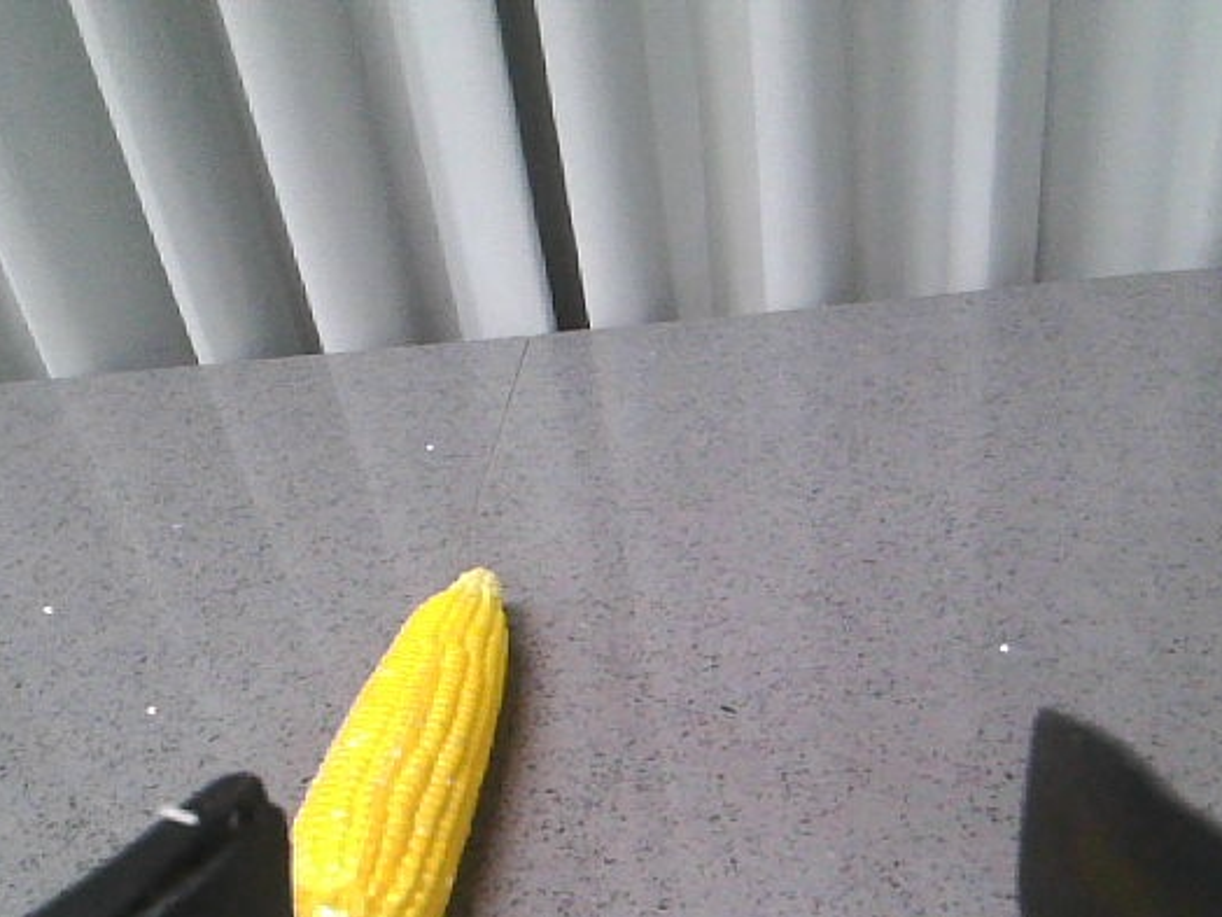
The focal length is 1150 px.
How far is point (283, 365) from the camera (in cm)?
73.6
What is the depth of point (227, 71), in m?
0.69
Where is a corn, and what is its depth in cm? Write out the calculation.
Pixel: (381, 827)
Opposite edges: (329, 752), (476, 797)
Apparent span = √((476 − 329)² + (797 − 752)²) = 154 px
Real span ≈ 4.8 cm
Depth = focal length × real span / apparent span = 1150 × 4.8 / 154 = 35.8 cm
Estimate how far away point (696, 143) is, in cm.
69.0
